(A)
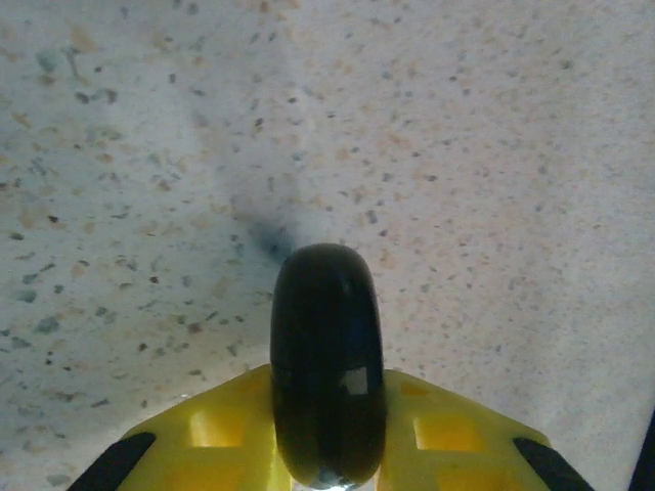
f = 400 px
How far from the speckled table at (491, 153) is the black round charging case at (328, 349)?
0.118 metres

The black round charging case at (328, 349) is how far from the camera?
0.063 metres

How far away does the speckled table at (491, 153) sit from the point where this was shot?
0.149 metres

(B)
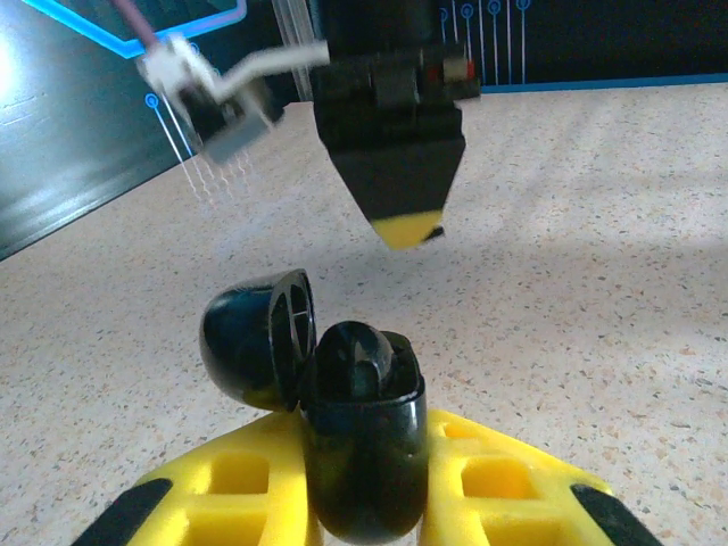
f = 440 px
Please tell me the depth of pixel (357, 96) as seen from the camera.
0.176 metres

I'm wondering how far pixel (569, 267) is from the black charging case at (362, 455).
0.237 metres

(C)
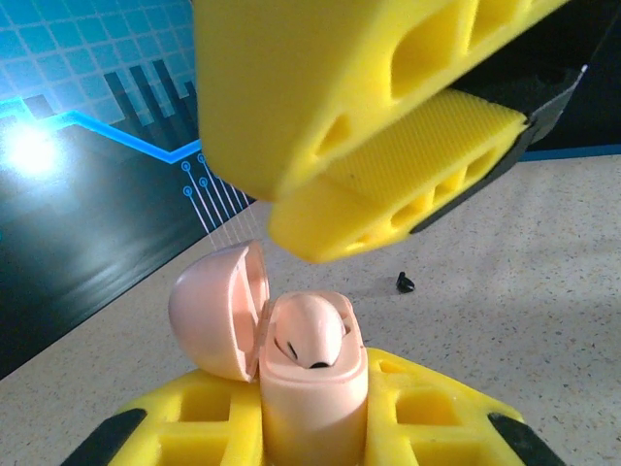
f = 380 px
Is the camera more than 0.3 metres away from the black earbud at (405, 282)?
yes

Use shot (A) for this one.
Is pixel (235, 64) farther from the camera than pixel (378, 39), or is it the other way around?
pixel (378, 39)

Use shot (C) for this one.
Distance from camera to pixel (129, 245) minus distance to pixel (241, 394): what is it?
0.516 metres

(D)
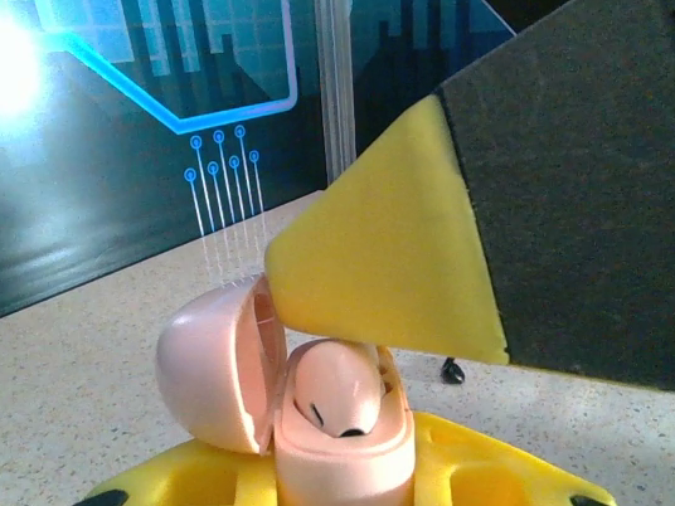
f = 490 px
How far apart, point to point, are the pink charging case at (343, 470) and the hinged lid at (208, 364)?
0.022 metres

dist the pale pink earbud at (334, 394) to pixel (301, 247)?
0.023 metres

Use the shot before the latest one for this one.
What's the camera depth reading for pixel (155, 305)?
0.507 metres

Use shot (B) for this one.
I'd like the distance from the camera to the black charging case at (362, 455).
0.061 metres

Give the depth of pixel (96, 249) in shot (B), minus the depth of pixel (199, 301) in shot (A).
0.345 metres

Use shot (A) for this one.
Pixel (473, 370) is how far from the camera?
0.179 metres

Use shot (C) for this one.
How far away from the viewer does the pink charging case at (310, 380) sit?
0.061 metres

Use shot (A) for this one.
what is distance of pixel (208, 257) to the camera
0.093 metres

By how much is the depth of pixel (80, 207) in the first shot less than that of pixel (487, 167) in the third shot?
0.021 metres

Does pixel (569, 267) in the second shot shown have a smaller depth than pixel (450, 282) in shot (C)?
yes

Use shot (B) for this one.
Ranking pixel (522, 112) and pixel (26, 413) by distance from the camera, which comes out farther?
pixel (522, 112)

